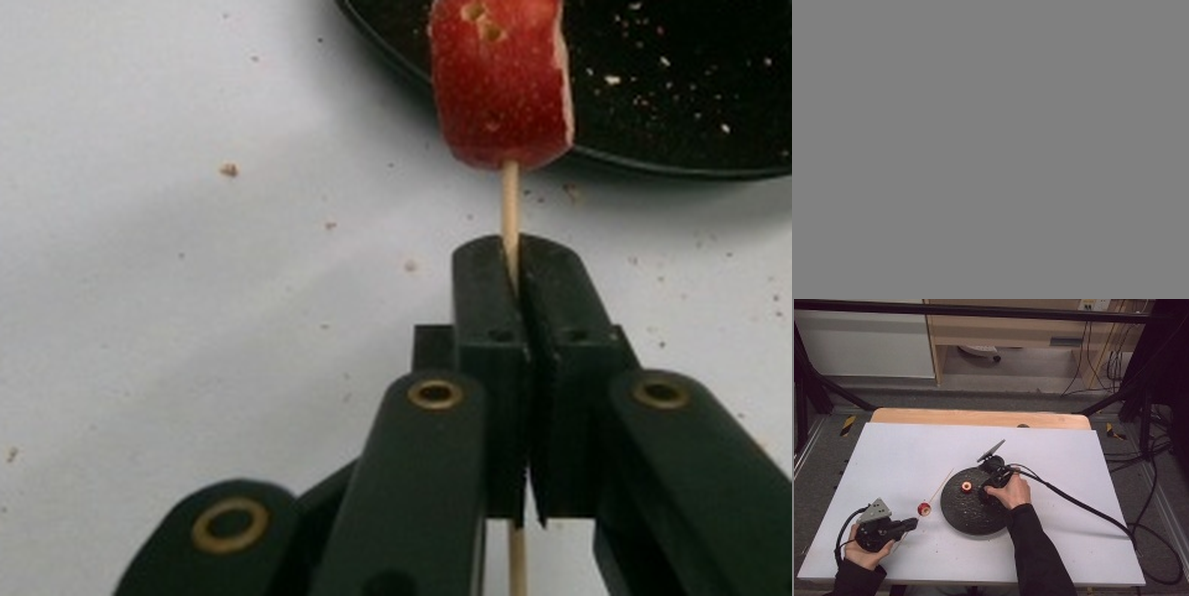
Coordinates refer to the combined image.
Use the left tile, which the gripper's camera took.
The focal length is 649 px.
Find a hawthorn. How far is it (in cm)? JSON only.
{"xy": [498, 72], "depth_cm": 8.8}
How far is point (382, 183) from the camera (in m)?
0.18
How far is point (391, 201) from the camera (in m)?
0.18
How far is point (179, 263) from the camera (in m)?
0.16
